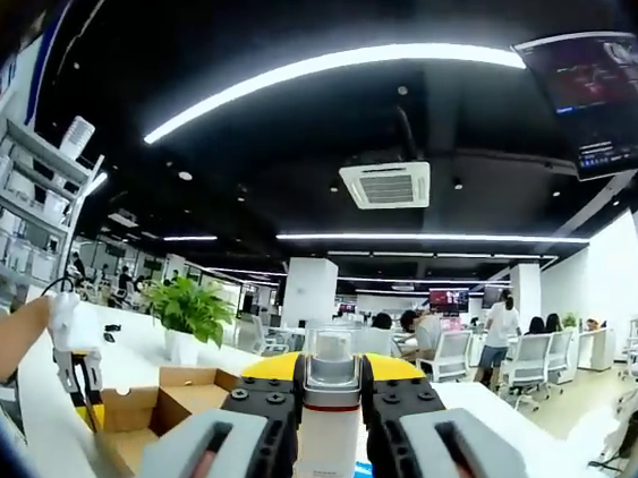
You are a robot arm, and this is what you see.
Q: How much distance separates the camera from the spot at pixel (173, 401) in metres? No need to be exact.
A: approximately 0.3 m
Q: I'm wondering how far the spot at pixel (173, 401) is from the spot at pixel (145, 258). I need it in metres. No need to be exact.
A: approximately 6.3 m
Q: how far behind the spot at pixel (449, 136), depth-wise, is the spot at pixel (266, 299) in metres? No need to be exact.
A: approximately 3.2 m
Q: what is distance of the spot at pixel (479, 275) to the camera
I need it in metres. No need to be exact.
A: approximately 5.0 m
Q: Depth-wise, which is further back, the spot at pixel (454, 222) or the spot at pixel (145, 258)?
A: the spot at pixel (145, 258)
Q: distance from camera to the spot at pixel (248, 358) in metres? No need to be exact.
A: approximately 1.1 m
